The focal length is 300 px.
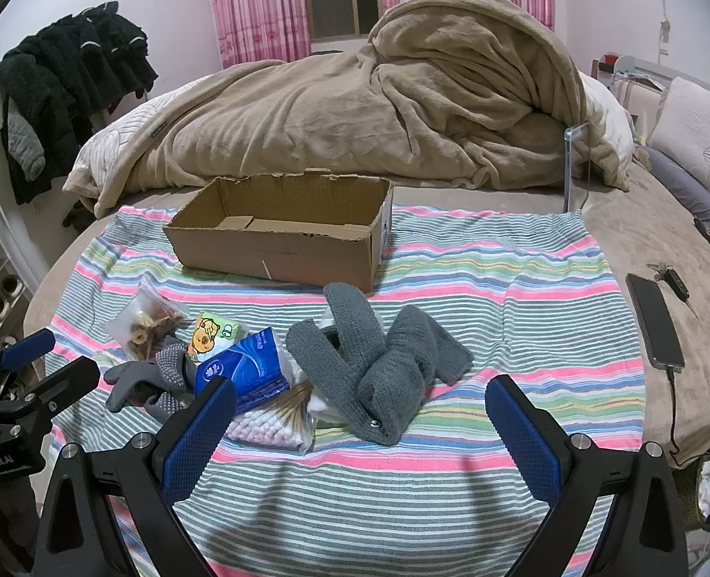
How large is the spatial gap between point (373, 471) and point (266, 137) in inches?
21.71

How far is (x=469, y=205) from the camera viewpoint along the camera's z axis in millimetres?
460

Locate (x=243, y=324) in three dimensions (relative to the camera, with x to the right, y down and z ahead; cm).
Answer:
(-9.7, 3.1, 25.0)

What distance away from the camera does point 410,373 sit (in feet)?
0.577

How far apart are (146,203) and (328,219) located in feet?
1.698

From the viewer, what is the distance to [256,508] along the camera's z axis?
131 mm

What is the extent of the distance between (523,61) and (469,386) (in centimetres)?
53.2

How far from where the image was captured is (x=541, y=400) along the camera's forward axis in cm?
19.5

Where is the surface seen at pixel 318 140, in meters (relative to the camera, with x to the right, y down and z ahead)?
(-0.066, -0.264, 0.494)

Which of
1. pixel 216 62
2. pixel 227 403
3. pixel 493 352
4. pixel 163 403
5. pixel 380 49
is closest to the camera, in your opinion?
pixel 227 403

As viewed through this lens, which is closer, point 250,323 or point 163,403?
point 163,403

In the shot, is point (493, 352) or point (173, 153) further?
point (173, 153)

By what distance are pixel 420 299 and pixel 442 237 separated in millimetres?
128

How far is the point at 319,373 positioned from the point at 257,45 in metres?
3.069

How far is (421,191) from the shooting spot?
1.633ft

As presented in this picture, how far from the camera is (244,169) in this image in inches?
21.45

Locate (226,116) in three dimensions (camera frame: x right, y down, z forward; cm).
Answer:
(-26.9, -35.5, 51.3)

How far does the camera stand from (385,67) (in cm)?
47.9

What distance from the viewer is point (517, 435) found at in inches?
3.12

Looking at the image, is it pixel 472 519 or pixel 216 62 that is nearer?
pixel 472 519

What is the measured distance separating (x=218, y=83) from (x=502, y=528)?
903mm

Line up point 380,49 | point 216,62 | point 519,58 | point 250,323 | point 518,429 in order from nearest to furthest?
point 518,429 → point 250,323 → point 519,58 → point 380,49 → point 216,62

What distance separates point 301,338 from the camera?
190 mm
